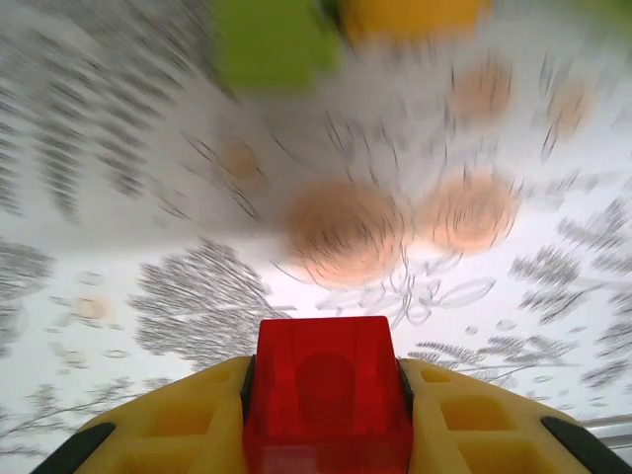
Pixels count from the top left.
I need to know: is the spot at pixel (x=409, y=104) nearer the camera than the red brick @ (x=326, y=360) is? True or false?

false

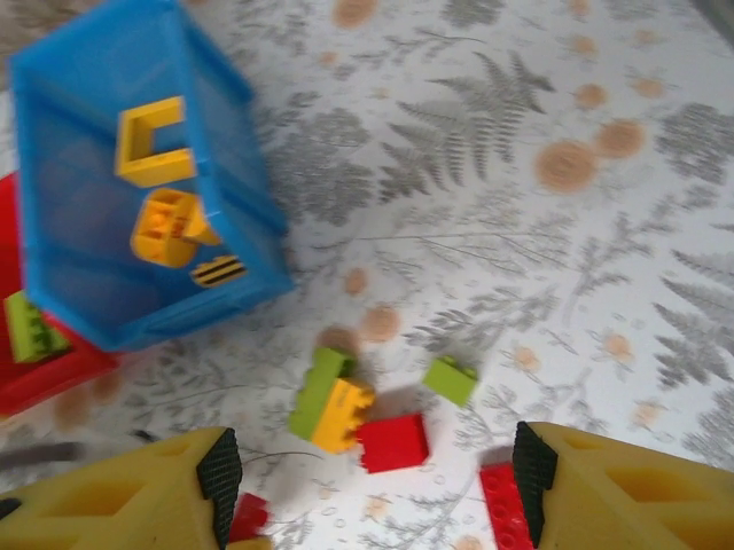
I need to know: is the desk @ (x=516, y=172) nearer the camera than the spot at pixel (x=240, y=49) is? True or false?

true

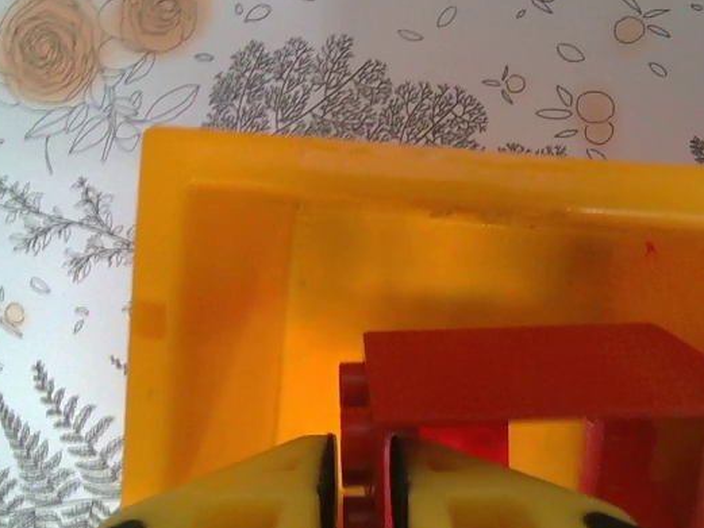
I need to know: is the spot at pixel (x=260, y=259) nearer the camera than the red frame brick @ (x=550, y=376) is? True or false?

false

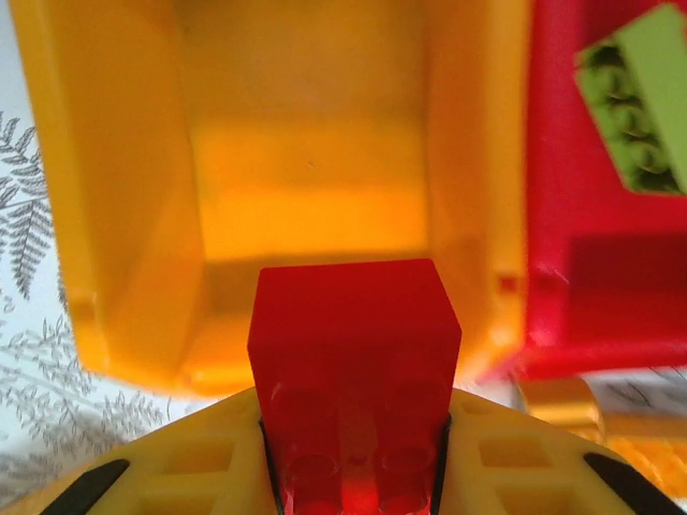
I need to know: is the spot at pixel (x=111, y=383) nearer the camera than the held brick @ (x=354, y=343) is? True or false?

false

